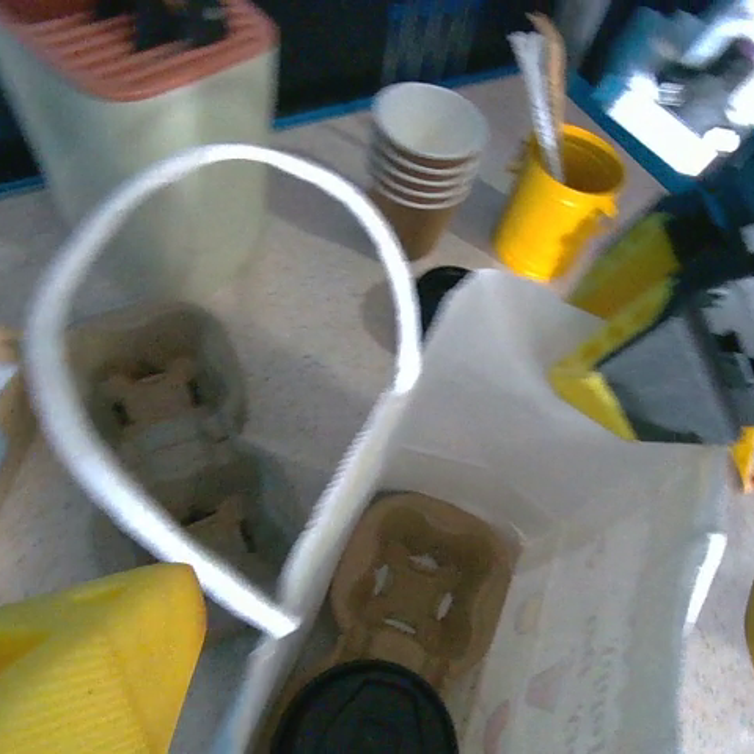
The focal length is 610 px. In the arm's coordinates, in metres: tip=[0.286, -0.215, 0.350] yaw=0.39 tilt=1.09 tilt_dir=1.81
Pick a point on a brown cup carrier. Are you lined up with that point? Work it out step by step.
Brown cup carrier: pixel (417, 583)
Spot straight below the gripper: (337, 725)
Error right in the image ≈ 0.053 m
Error up in the image ≈ 0.096 m
Image right, in the arm's axes = (cos(yaw), sin(yaw)) = (cos(0.39), sin(0.39)) = (0.925, 0.380)
Image up, in the arm's axes = (-sin(yaw), cos(yaw)) = (-0.380, 0.925)
Move = error right × image right + error up × image up = 0.053 × (0.925, 0.380) + 0.096 × (-0.380, 0.925) = (0.013, 0.109) m
Goal = tip + move = (0.286, -0.215) + (0.013, 0.109) = (0.299, -0.106) m
Length of the move = √(0.013² + 0.109²) = 0.110 m
Lined up (within 0.02 m)? 0.110 ≥ 0.02, so no
